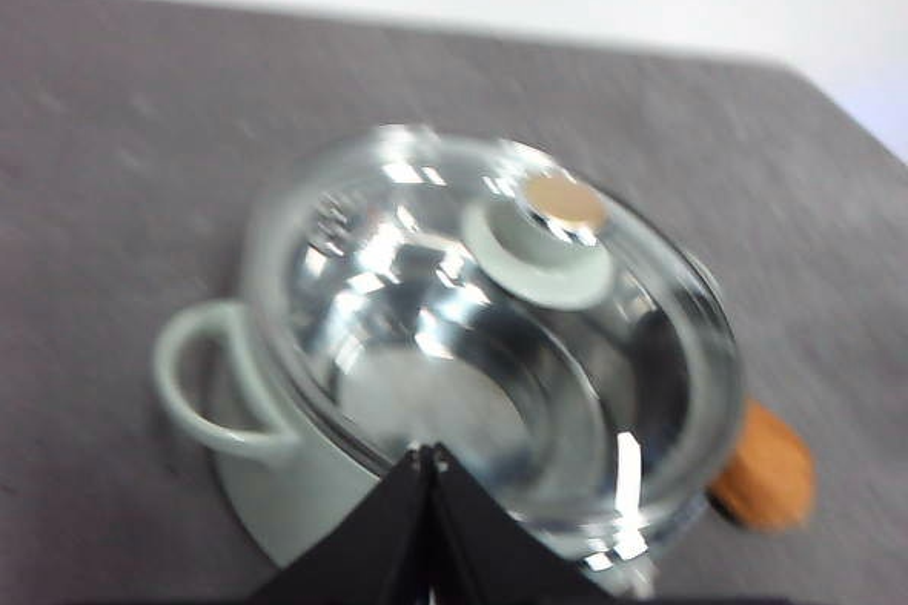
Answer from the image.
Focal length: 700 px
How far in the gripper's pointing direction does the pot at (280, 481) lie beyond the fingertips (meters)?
I'd say 0.128 m.

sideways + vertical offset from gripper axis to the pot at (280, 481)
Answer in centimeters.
Move 6.0 cm left and 8.6 cm down.

